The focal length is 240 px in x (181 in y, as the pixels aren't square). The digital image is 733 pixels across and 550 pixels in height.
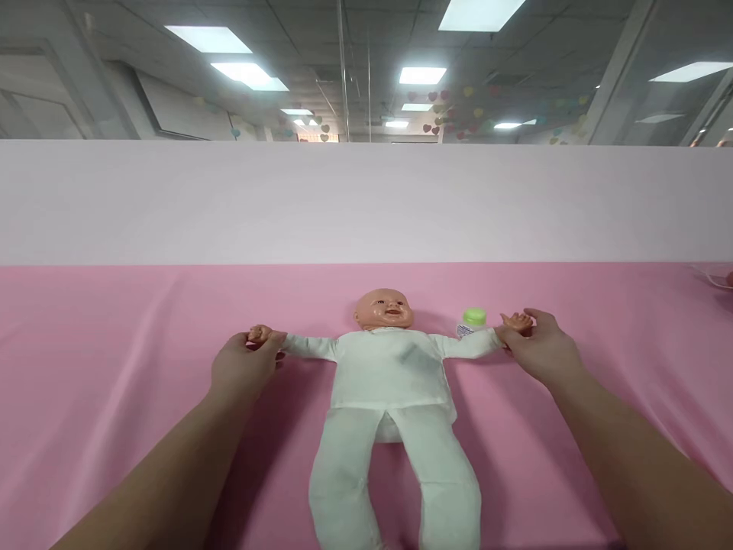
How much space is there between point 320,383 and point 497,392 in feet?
0.93

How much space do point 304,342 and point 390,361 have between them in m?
0.16

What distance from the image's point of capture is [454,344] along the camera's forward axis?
408mm

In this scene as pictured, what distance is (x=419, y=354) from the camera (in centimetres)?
37.8

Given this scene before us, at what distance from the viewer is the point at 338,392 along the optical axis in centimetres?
34.3

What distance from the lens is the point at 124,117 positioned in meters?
1.82

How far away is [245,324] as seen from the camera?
1.904 ft

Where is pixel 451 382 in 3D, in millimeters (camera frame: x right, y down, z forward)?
(143, 239, 396)

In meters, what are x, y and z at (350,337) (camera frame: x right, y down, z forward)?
(-0.029, 0.152, 0.448)

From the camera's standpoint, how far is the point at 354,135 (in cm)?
729.4

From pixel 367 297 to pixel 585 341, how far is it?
446mm

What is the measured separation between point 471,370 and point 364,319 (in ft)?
0.72

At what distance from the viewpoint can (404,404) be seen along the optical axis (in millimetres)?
301

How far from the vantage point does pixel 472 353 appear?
1.316 ft

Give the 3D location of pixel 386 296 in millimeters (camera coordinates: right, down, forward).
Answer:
(41, 56, 467)

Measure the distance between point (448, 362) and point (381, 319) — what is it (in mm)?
163

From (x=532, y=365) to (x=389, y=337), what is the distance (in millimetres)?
209

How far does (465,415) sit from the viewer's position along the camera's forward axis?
0.34m
